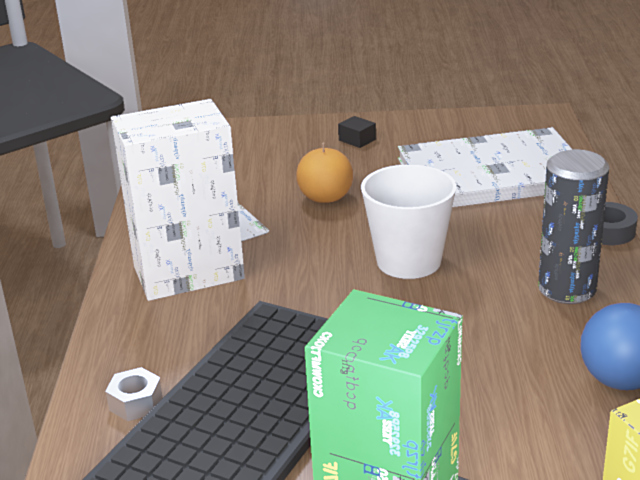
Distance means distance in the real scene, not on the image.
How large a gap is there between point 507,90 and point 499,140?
178.2 cm

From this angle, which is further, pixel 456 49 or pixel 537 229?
pixel 456 49

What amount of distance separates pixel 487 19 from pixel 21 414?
2336 millimetres

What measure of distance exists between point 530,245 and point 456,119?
309 mm

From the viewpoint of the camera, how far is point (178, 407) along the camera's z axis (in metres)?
0.857

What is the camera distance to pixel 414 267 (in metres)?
1.026

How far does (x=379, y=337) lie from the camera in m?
0.626

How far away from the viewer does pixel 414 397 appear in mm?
603

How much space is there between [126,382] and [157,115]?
0.251m

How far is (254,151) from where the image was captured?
1.289 metres

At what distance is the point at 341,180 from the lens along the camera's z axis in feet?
3.747

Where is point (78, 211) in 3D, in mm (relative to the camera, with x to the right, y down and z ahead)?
(-554, -65, 2491)

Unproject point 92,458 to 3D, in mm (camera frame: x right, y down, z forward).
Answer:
(-175, 168, 836)

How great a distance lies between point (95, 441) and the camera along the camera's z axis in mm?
853

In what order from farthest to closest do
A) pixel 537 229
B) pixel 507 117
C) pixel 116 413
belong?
1. pixel 507 117
2. pixel 537 229
3. pixel 116 413

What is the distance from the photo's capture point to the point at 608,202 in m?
1.106

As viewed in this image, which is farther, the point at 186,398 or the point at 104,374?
the point at 104,374
